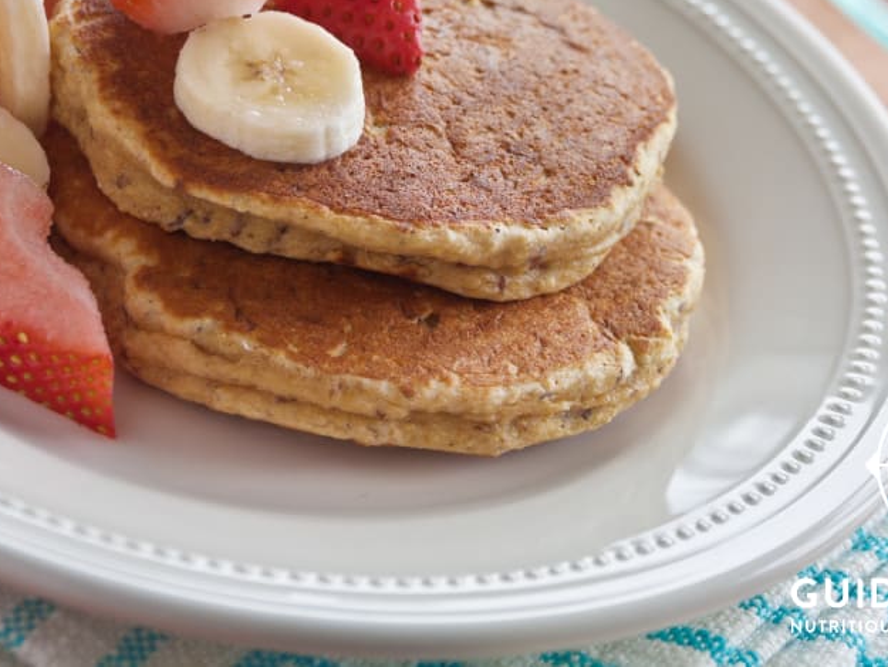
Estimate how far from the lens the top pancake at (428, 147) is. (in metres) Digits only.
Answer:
0.362
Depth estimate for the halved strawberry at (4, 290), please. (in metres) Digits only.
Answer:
0.329
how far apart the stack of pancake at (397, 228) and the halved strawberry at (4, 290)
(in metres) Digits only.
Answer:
0.060
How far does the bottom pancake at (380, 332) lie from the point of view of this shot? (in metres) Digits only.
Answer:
0.350
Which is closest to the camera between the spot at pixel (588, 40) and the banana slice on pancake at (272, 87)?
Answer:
banana slice on pancake at (272, 87)
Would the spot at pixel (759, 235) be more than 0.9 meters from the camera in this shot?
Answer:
No
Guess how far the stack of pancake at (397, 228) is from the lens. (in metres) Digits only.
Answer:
0.346
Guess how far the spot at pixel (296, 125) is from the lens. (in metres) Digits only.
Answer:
0.345
